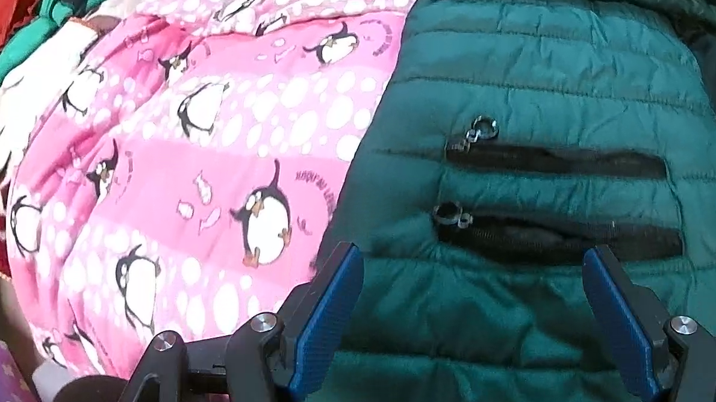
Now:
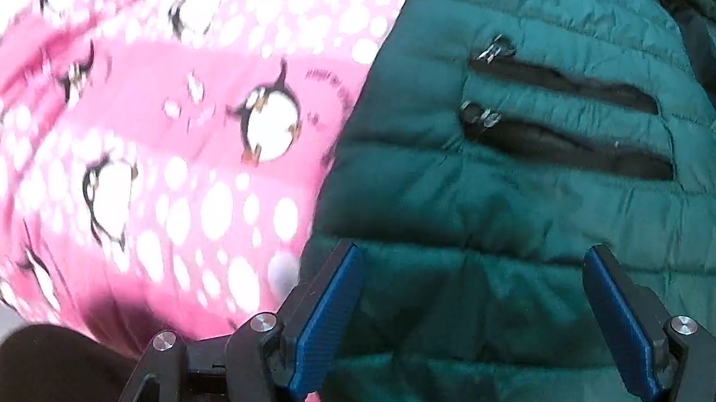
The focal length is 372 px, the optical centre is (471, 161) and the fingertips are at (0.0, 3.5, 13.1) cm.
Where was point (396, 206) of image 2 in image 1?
[368, 316]
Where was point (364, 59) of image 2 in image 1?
[346, 158]
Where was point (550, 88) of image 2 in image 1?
[536, 170]
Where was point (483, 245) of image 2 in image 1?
[454, 352]
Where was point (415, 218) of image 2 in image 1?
[385, 328]
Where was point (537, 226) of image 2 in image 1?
[512, 331]
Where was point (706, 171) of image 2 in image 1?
out of view
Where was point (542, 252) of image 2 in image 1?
[517, 357]
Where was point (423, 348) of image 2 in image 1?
out of view
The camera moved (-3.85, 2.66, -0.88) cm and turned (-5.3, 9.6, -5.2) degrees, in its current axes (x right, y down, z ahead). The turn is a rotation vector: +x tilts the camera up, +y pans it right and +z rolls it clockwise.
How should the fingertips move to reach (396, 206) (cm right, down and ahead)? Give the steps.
Same point in image 1: (368, 316)
Lens distortion: too large to triangulate
Depth by eye ≈ 13.6 cm
Right of the camera = (x − centre x) × depth / focal length = (396 − 471) × 13.6 / 372 = -2.7 cm
Down from the camera = (y − centre y) × depth / focal length = (206 − 161) × 13.6 / 372 = 1.6 cm
From the fingertips = (right, down, depth) − fingertips = (-2.7, 1.6, 13.6) − (0.0, 3.5, 13.1) = (-2.7, -1.9, 0.5) cm
Would the fingertips close on that exact spot? maybe
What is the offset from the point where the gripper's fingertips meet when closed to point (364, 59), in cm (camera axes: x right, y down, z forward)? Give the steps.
Same point in image 1: (346, 158)
Lens distortion: small
Corrected for the turn = (346, 158) rotated by (5.3, -9.6, 5.2) degrees = (273, 107)
Shift in x = 273 − 364 = -91 px
Pixels from centre = 273 − 471 = -198 px
Depth = (focal length × move right − pixels from centre × move ahead) / shift = (372 × (-3.85) − (-198) × (-0.88)) / (-91) = (-1432.2 − 174.24) / (-91) = -1606.44 / (-91) = 17.7 cm
Right of the camera ≈ -5.4 cm
Down from the camera ≈ -5.1 cm
From the fingertips = (right, down, depth) − fingertips = (-5.4, -5.1, 17.7) − (0.0, 3.5, 13.1) = (-5.4, -8.6, 4.6) cm
Would the fingertips close on that exact spot? no
